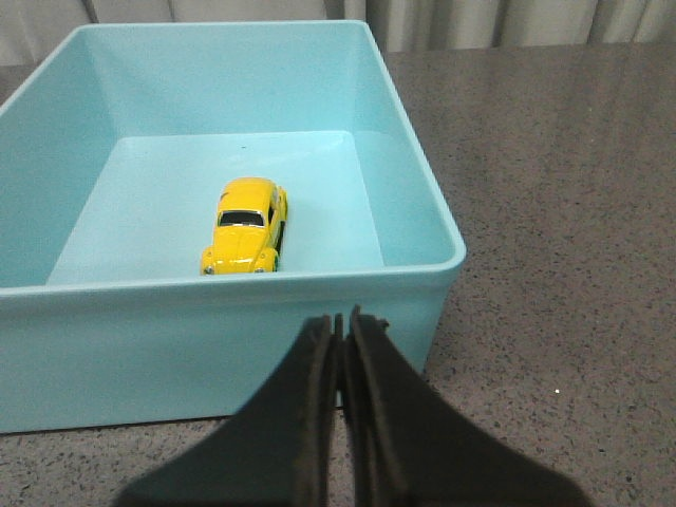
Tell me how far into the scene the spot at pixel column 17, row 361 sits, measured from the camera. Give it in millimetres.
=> I'd say 213 mm.
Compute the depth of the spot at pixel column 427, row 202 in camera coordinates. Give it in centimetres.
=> Approximately 24.8 cm.
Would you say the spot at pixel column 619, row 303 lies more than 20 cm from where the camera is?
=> Yes
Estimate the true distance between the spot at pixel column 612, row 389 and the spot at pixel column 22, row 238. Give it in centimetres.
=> About 34.3 cm.
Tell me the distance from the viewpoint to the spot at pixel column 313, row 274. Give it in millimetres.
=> About 196 mm.
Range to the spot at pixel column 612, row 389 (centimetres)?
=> It's roughly 27.7 cm from the lens.
